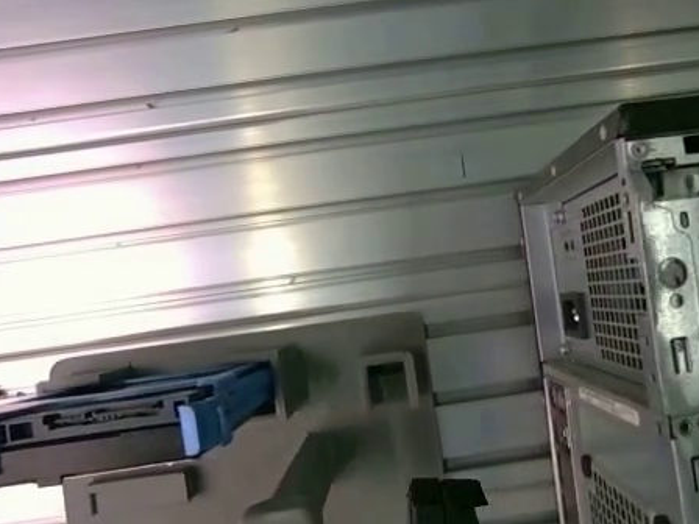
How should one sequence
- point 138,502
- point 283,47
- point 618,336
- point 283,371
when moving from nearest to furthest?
point 618,336, point 283,371, point 138,502, point 283,47

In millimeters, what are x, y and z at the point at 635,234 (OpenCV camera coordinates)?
(94, -9, 196)

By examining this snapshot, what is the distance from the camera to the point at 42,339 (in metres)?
0.382

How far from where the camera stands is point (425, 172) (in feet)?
1.212

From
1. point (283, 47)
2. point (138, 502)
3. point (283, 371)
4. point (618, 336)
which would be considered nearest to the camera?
point (618, 336)

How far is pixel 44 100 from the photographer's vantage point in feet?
1.279

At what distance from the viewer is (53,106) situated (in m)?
0.389

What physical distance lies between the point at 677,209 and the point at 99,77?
33.7 cm

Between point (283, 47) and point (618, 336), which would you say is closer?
point (618, 336)

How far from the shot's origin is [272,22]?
1.253 ft

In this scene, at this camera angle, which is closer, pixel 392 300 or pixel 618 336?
pixel 618 336

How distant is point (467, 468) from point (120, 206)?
259 millimetres

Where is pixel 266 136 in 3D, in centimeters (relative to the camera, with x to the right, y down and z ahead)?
(-4.9, -7.5, 37.8)

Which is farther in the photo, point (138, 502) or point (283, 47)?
point (283, 47)

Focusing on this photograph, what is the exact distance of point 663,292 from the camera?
19.1 cm

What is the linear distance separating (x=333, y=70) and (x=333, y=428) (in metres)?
0.213

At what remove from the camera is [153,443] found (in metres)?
0.215

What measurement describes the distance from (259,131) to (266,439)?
181mm

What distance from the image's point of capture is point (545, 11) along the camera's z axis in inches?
14.55

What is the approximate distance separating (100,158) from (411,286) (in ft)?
0.663

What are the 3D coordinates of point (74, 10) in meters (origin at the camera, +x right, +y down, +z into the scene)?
(-0.167, -0.154, 0.391)

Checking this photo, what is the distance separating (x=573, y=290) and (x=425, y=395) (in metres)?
0.105

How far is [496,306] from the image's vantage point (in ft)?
1.188
